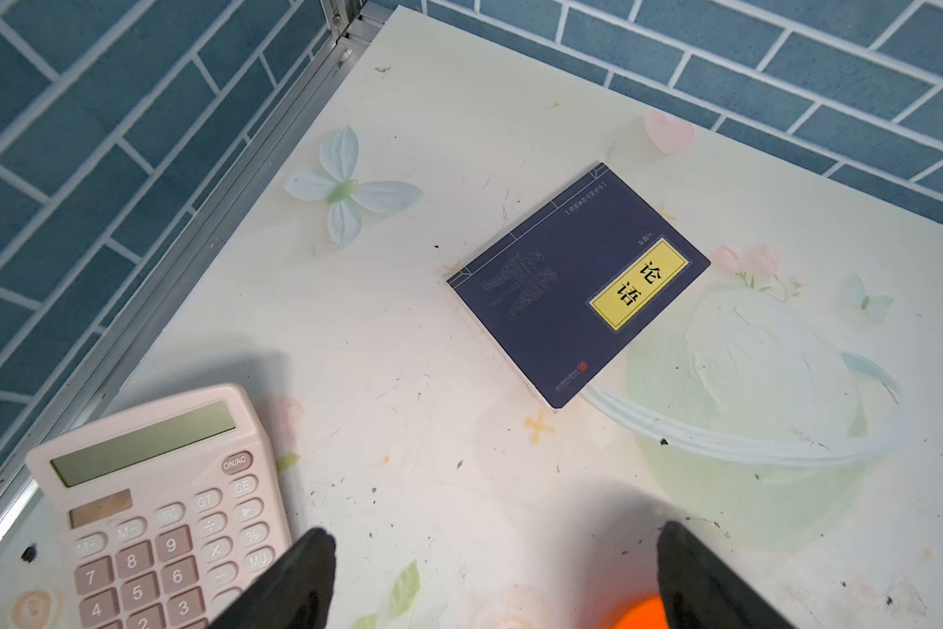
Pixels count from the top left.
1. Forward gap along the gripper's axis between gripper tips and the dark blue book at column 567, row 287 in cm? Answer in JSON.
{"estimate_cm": 21.9}
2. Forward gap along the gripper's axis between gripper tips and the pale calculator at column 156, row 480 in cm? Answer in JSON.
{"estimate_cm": 9.5}
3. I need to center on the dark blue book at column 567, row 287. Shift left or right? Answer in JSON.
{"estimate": "right"}
